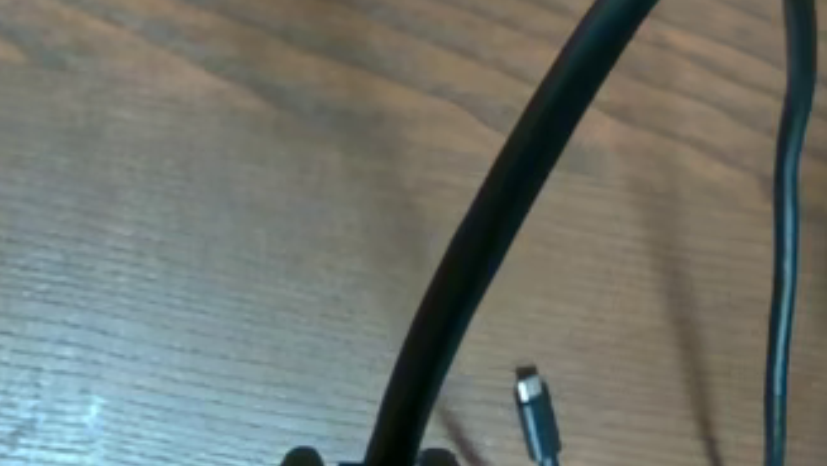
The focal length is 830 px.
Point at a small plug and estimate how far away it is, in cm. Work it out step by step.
Pixel: (537, 419)
Edges: (525, 369), (547, 459)
Span in pixels = √((547 − 525)² + (459 − 369)²) = 93 px
Real span ≈ 3.2 cm
Depth = focal length × real span ÷ span in pixels = 830 × 3.2 ÷ 93 = 28.6 cm
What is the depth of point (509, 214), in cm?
8.8
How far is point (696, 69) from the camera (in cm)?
27.6
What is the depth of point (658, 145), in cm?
27.6
